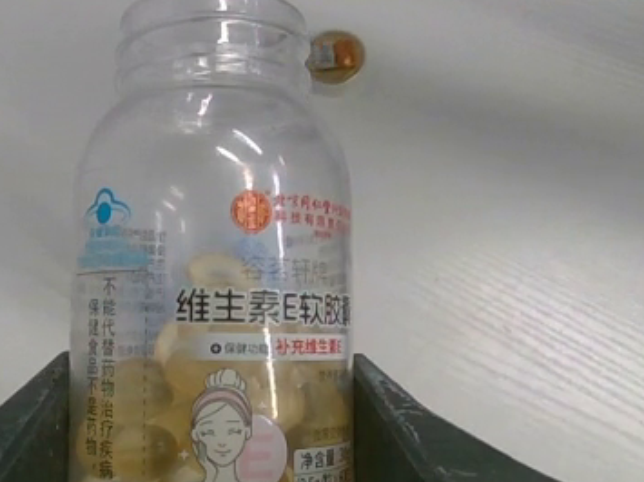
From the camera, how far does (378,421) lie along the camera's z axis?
0.109 meters

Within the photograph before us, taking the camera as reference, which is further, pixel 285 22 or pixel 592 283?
pixel 592 283

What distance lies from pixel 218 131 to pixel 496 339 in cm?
31.4

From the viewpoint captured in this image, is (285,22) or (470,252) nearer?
(285,22)

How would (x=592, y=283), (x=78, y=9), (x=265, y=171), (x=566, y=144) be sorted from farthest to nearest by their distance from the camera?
1. (x=78, y=9)
2. (x=566, y=144)
3. (x=592, y=283)
4. (x=265, y=171)

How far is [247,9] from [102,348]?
63mm

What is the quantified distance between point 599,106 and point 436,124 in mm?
95

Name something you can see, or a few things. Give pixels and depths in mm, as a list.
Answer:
- desk [585,209]: 426 mm

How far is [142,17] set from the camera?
0.126 meters

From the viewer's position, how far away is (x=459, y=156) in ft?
1.436

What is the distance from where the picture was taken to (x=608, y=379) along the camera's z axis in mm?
394

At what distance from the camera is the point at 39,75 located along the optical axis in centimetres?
46.5

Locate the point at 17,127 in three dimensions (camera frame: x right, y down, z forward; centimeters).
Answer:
(-20.2, -7.6, 45.3)

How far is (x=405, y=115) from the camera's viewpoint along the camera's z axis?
0.448 metres

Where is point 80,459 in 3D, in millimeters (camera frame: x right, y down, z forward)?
(-39, 35, 109)

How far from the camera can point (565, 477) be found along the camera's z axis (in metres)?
0.378

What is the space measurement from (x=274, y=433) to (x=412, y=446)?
21mm

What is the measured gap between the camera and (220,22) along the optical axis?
123 millimetres
